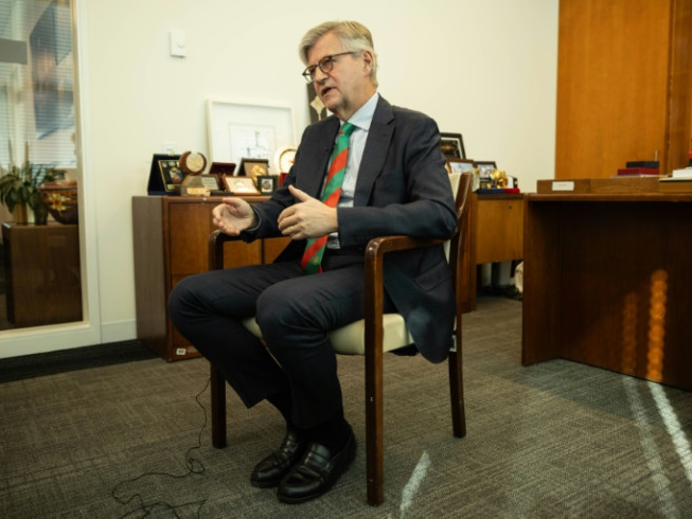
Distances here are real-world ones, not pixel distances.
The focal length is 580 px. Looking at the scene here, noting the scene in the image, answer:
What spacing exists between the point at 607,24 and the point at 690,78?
0.83 m

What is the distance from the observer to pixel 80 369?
8.77 feet

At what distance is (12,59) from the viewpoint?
9.76 ft

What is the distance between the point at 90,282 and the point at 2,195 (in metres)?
0.66

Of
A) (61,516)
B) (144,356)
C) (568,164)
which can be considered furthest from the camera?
(568,164)

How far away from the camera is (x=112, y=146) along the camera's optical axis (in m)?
3.01

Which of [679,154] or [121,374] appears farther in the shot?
[679,154]

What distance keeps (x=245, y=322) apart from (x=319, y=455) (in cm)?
41

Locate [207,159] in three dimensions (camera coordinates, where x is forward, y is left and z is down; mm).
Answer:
(3255, 772, -557)

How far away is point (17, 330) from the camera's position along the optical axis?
2.93m

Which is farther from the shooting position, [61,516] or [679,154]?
[679,154]

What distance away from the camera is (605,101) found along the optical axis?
475 centimetres

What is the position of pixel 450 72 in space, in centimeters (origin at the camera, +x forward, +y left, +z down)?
(439, -79, -140)

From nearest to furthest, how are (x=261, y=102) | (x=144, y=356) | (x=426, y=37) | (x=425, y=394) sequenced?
1. (x=425, y=394)
2. (x=144, y=356)
3. (x=261, y=102)
4. (x=426, y=37)

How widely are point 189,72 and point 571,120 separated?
3304mm

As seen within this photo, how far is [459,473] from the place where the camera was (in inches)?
64.0

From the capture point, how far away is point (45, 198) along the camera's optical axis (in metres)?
3.14

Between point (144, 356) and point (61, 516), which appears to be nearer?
point (61, 516)

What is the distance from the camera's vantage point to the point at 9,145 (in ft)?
10.1

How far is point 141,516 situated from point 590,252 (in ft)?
6.74

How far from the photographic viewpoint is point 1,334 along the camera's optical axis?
2871 mm

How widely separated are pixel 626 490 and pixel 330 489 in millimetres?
770

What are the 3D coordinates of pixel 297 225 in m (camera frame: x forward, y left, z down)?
(1.39, 0.12, -0.08)
